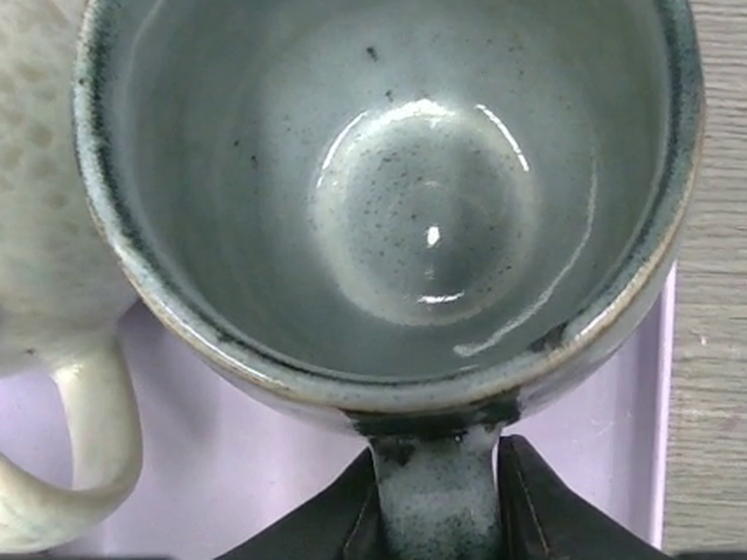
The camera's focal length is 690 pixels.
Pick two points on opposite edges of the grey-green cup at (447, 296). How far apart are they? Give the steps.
Actual span ≈ 6.5 cm
Endpoints: (143, 296), (655, 296)
Span in the image = 655 - 143 = 512 px
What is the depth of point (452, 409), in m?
0.086
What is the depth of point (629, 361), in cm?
17.1
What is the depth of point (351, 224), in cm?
12.7
